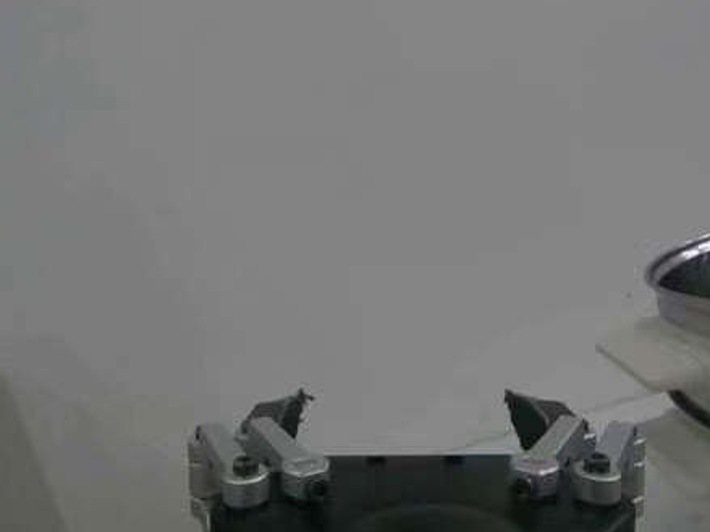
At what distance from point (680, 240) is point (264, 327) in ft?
1.656

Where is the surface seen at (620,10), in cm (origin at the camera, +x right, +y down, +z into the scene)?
(29.2, -28.0, 57.5)

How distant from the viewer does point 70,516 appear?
67.3cm

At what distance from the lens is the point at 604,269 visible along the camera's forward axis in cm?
61.8

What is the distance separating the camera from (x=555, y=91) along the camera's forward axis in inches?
23.20

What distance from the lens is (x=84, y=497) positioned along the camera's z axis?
0.667 m

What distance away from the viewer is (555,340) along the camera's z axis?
630mm

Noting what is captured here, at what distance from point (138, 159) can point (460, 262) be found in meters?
0.382

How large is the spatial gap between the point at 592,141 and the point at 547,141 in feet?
0.172

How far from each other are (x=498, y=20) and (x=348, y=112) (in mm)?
192

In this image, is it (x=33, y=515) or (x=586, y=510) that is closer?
(x=586, y=510)

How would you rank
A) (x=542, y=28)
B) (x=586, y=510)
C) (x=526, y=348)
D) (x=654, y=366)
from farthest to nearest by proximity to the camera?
(x=526, y=348), (x=542, y=28), (x=654, y=366), (x=586, y=510)

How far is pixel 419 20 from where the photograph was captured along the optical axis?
58.1 cm

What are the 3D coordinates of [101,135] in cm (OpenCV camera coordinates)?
(-28.0, -14.4, 60.1)

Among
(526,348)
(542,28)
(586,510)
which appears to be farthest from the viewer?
(526,348)

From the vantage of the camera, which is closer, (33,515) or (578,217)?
(578,217)

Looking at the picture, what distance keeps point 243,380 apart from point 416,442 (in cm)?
22.5

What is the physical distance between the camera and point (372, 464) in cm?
17.1

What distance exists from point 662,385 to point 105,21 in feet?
2.043

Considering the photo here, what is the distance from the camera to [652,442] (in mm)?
302

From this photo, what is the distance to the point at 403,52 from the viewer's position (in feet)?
1.922

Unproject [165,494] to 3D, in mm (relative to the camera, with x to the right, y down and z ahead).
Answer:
(-236, 285, 664)
